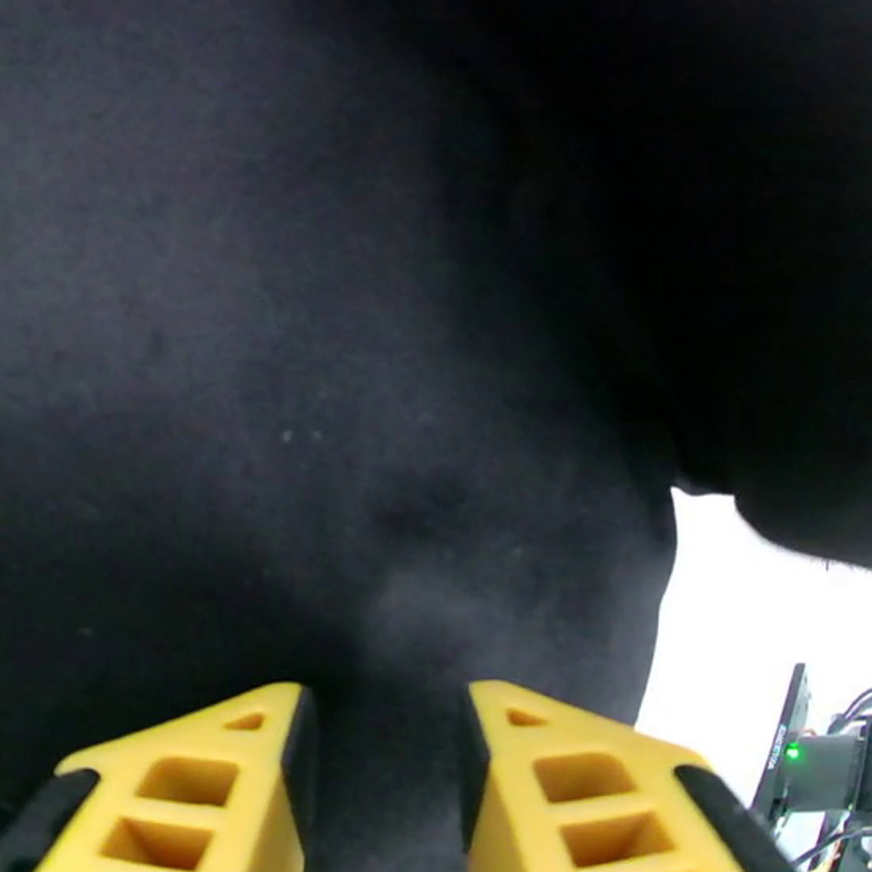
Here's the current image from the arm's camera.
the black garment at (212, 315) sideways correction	Left 2.5 centimeters
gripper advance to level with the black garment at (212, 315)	3.1 centimeters
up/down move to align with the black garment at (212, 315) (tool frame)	Up 5.2 centimeters
